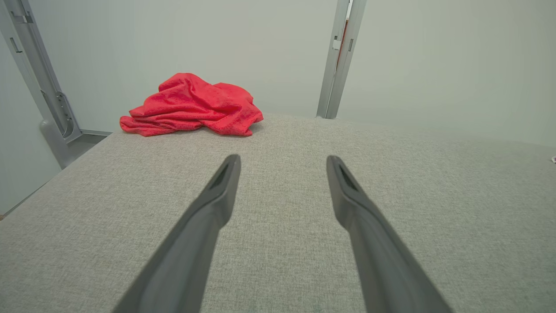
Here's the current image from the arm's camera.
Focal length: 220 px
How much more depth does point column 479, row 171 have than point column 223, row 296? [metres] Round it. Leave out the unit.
0.16

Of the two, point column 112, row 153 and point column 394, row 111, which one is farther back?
point column 394, row 111

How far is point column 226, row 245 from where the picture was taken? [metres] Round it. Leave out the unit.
0.20

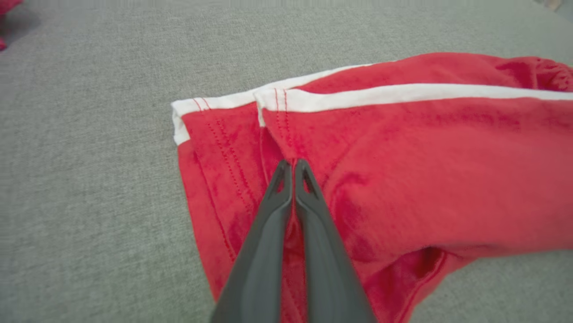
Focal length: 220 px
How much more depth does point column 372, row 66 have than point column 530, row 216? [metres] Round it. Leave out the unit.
0.05

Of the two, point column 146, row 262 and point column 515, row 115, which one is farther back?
point column 515, row 115

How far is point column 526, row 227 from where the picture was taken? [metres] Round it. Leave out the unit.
0.10

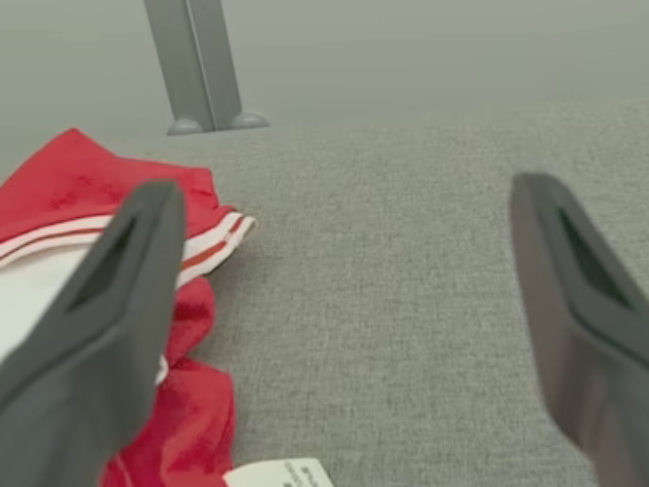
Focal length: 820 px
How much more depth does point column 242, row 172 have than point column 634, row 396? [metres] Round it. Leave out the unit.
0.36

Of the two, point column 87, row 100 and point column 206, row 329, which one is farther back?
point column 87, row 100

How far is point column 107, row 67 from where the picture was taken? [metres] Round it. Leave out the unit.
0.80

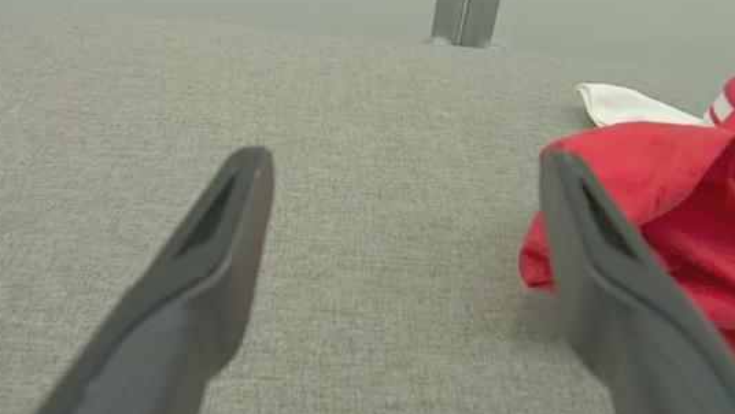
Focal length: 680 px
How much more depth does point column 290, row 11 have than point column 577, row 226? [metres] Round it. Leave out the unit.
0.66

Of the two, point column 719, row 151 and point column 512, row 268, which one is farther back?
point column 512, row 268

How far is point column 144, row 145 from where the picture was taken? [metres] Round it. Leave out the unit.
0.32

